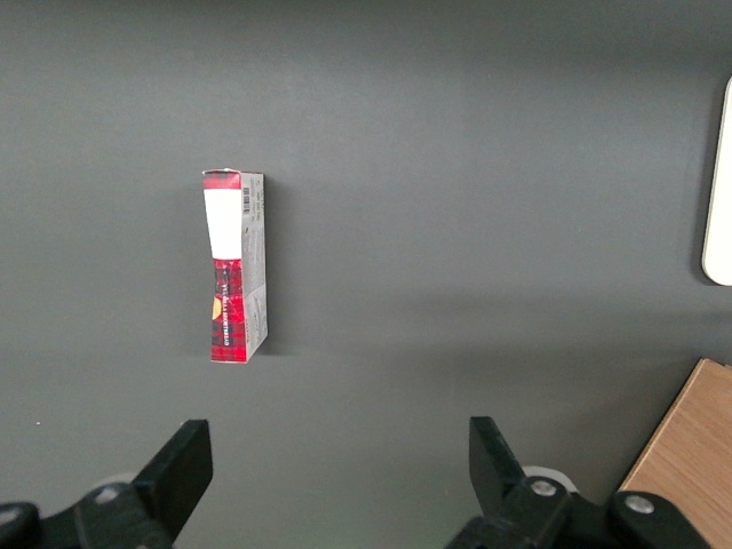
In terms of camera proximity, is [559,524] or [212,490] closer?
[559,524]

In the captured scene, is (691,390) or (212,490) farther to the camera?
(212,490)

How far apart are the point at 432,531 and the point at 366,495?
11.6 cm

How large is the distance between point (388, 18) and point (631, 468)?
66.0 cm

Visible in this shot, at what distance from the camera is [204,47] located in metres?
0.494

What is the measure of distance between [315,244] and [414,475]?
0.348m

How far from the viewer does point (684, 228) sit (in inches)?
21.19

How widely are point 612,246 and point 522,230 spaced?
0.378ft

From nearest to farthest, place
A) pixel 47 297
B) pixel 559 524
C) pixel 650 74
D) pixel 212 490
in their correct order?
pixel 559 524 → pixel 650 74 → pixel 47 297 → pixel 212 490

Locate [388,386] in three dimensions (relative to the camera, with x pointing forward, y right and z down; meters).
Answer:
(0.585, 0.025, 0.139)

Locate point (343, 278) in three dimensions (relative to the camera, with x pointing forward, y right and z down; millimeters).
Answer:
(553, -32, -2)

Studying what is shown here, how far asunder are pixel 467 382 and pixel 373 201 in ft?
0.871

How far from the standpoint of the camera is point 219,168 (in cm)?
52.5

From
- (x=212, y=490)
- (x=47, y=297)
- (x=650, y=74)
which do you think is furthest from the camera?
(x=212, y=490)

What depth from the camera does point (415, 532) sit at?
635mm

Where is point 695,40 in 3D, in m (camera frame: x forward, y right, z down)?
(0.495, 0.365, -0.268)

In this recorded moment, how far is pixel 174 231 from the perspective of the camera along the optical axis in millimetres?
536

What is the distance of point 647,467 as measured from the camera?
57.3 cm

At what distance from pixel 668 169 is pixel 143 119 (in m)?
0.619

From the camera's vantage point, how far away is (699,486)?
518 millimetres

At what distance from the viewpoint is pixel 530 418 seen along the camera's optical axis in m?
0.596

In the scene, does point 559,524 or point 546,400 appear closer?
point 559,524

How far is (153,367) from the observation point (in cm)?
57.7
